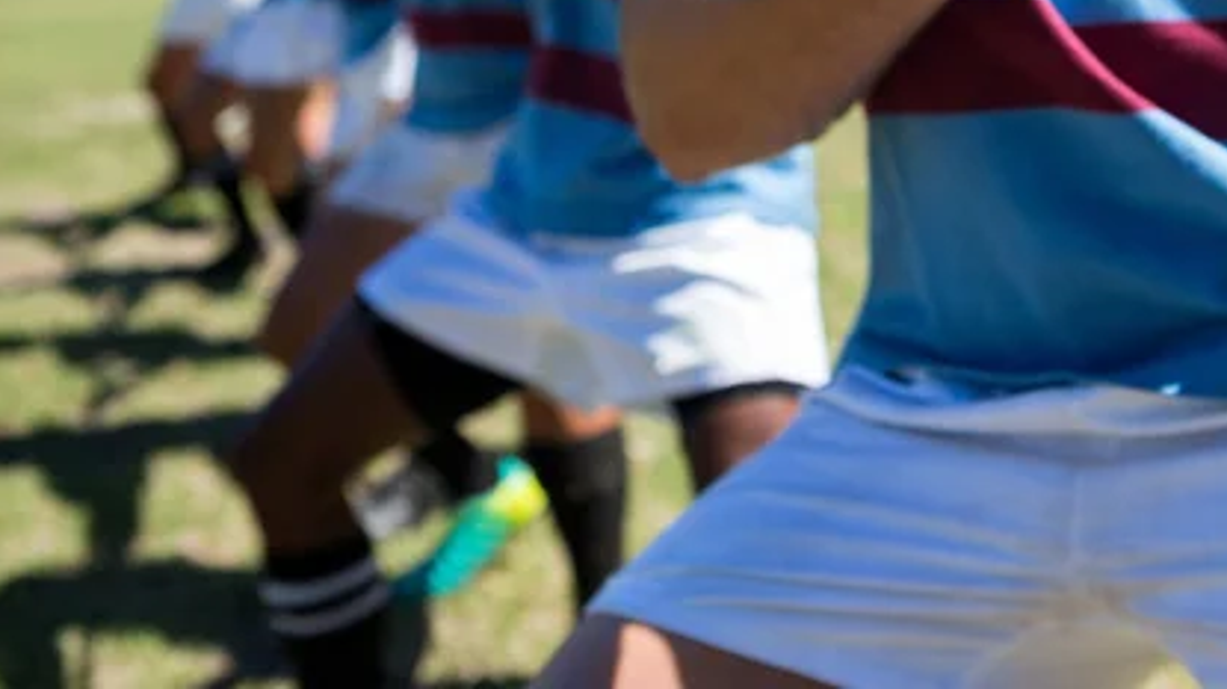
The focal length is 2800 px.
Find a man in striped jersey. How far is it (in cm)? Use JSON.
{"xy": [439, 131], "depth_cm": 340.3}
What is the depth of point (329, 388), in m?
2.768
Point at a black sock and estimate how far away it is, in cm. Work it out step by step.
Location: (586, 504)
Edge pixels: (578, 445), (598, 589)
Span in pixels = sqrt((598 - 578)^2 + (589 - 445)^2) = 145 px
Physical span ≈ 17.3 cm
Depth = focal length * physical span / span in pixels = 2800 * 17.3 / 145 = 334.1 cm
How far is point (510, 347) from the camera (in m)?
2.828
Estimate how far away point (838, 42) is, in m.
2.032
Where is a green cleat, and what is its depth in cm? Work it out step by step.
Location: (477, 533)
Edge pixels: (418, 598), (533, 474)
Span in pixels = sqrt((533 - 418)^2 + (598 - 474)^2) = 169 px
Physical span ≈ 22.3 cm
Depth = focal length * physical span / span in pixels = 2800 * 22.3 / 169 = 369.5 cm
